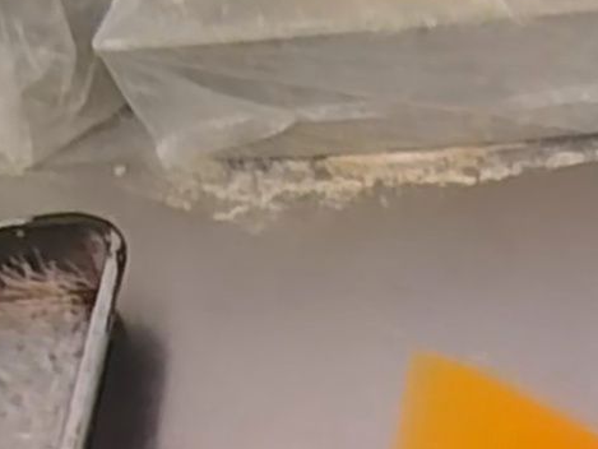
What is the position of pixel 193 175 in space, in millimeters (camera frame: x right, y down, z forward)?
(-59, -29, 605)

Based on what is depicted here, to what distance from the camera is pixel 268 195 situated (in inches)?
22.89

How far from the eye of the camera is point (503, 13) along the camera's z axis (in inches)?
19.32

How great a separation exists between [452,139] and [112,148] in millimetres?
213

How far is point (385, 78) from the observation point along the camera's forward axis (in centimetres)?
53.9

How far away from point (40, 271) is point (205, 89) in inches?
4.95

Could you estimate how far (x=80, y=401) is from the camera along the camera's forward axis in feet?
1.388

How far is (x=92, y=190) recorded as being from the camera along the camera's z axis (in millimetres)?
616

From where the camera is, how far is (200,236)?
0.559 metres

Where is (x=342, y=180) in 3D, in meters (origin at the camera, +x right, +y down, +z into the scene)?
(0.026, -0.025, 0.579)

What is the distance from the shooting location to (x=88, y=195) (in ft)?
2.003

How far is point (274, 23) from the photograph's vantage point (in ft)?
1.704

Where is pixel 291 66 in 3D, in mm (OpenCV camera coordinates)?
(-3, -83, 539)

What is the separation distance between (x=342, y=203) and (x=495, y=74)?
0.109 meters

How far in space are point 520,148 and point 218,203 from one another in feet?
0.569

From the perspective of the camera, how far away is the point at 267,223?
56.1cm

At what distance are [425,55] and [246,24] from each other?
0.300ft
